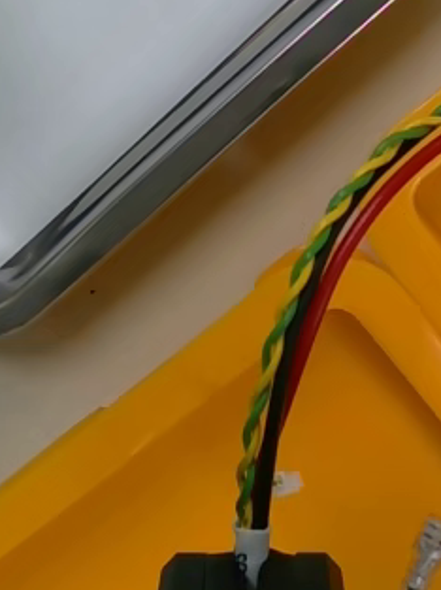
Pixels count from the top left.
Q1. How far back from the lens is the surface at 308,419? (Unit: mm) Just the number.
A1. 282

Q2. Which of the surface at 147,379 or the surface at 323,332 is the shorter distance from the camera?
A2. surface at 147,379

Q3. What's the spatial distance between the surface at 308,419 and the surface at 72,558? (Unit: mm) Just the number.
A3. 110

